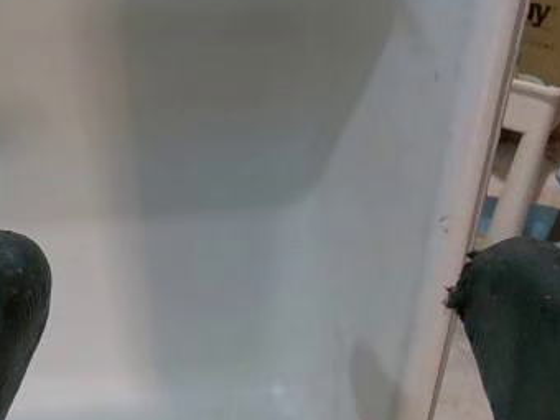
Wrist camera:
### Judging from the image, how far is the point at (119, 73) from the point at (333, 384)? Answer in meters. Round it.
0.13 m

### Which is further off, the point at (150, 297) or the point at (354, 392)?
the point at (150, 297)

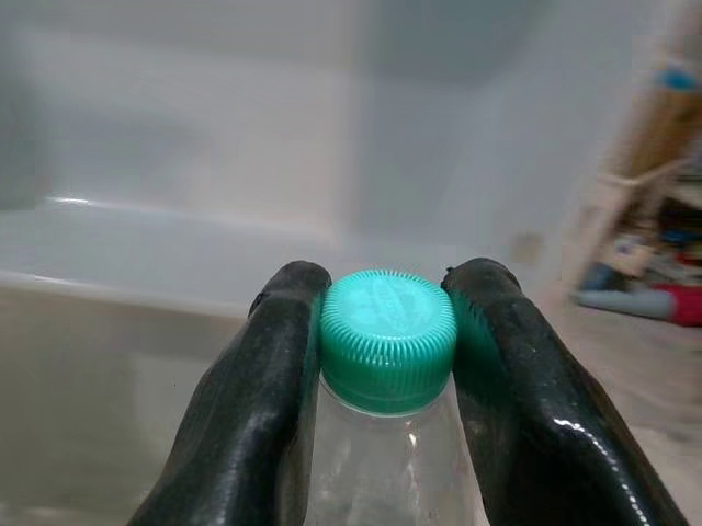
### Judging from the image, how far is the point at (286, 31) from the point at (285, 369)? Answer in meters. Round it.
0.17 m

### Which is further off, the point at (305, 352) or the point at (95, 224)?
the point at (95, 224)

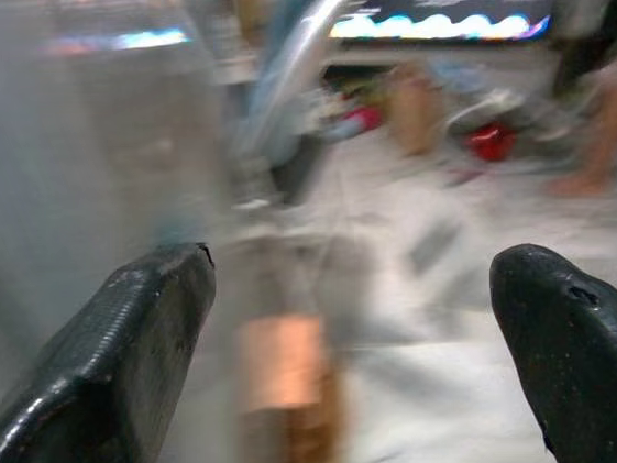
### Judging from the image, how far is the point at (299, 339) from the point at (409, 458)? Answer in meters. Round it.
0.32 m

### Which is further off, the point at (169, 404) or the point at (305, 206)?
the point at (305, 206)

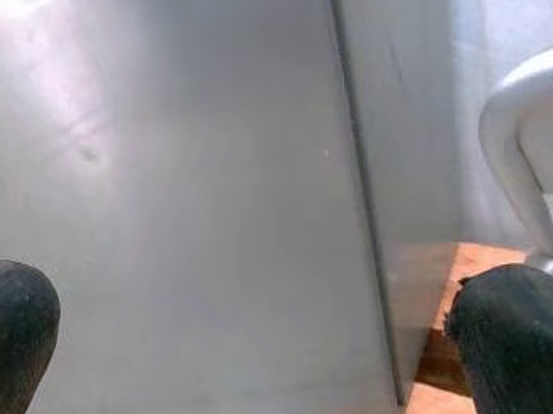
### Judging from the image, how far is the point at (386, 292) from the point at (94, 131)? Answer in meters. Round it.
0.32 m

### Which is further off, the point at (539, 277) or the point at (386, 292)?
the point at (386, 292)

